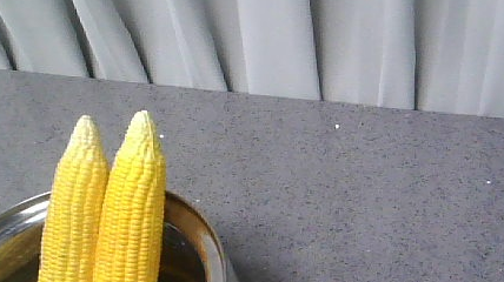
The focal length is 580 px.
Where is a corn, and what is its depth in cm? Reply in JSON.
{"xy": [71, 226], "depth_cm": 44.2}
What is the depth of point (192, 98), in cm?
77.3
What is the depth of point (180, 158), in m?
0.695
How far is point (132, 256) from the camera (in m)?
0.436
